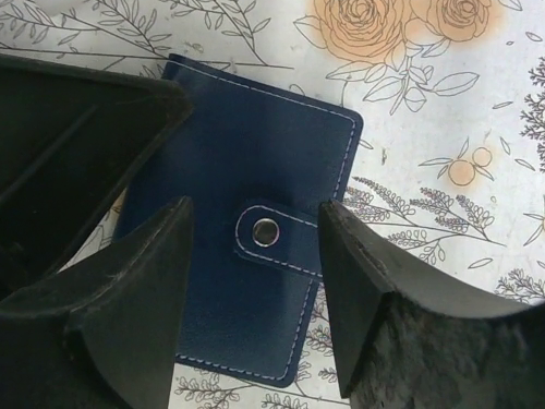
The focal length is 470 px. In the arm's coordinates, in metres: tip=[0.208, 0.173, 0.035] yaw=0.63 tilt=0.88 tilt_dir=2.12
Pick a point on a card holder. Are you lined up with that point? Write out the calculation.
Card holder: pixel (257, 155)
Going straight down, the gripper lands at: (249, 203)
Gap right in the image: about 0.004 m
Gap up in the image: about 0.017 m
Image right, in the arm's axes = (cos(yaw), sin(yaw)) = (cos(0.63), sin(0.63)) = (0.808, 0.589)
Image up, in the arm's axes = (-sin(yaw), cos(yaw)) = (-0.589, 0.808)
Move = gap right * image right + gap up * image up = 0.004 * (0.808, 0.589) + 0.017 * (-0.589, 0.808) = (-0.007, 0.016) m
New position = tip + move = (0.208, 0.173) + (-0.007, 0.016) = (0.201, 0.189) m
Distance to move = sqrt((-0.007)^2 + 0.016^2) = 0.017 m
Lined up (within 0.02 m)? 0.017 < 0.02, so yes
